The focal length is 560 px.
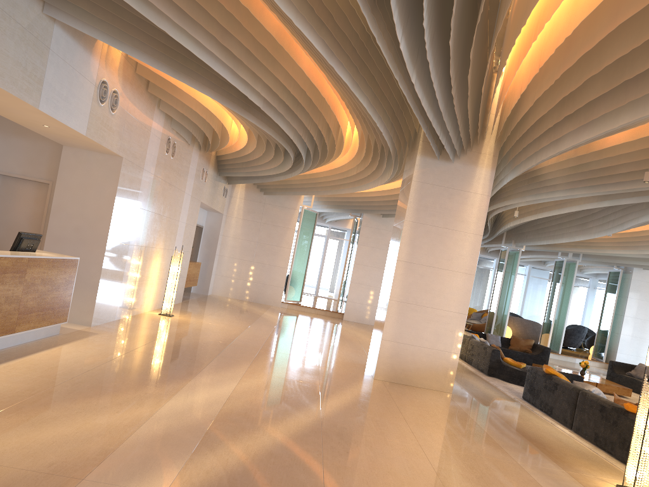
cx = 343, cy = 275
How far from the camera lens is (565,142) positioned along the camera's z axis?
6815 mm

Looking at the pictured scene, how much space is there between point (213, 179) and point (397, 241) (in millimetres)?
7806

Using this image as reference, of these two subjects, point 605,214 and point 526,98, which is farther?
point 605,214

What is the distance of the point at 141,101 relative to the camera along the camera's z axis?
28.8 feet

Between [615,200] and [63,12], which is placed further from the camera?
[615,200]

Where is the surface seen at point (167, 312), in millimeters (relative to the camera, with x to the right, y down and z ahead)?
(-3714, 765, 11838)

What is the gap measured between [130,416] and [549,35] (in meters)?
5.26

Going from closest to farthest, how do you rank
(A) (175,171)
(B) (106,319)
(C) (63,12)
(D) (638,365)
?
(C) (63,12)
(B) (106,319)
(A) (175,171)
(D) (638,365)

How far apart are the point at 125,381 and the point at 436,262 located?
488 centimetres

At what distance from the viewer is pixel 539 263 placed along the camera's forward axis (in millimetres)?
25856

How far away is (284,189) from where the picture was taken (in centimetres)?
1705

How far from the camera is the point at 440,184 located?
8690 millimetres

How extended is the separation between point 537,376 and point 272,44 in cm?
631

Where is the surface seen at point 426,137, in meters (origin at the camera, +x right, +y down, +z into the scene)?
(1.27, -2.13, 8.67)

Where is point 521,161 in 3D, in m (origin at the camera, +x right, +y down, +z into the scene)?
(2.55, -1.65, 8.09)

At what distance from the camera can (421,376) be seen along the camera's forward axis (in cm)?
873

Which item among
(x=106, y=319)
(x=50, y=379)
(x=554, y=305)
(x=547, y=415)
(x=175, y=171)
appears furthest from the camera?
(x=554, y=305)

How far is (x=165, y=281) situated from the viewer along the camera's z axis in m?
12.2

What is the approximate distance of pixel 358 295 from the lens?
1828 cm

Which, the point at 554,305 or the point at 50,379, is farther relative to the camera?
the point at 554,305

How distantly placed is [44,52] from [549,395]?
7832mm

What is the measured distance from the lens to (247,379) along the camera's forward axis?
699 cm

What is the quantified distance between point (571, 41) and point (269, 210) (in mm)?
13792
